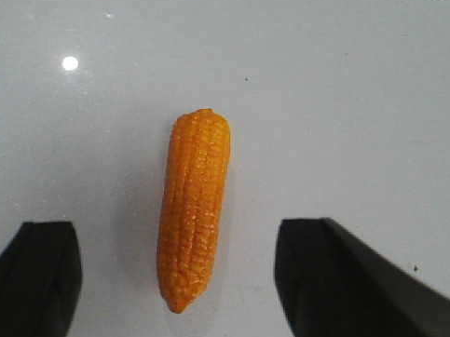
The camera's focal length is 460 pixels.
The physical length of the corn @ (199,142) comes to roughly 13.6 centimetres.
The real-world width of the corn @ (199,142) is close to 3.8 centimetres.
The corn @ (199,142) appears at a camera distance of 31.1 centimetres.
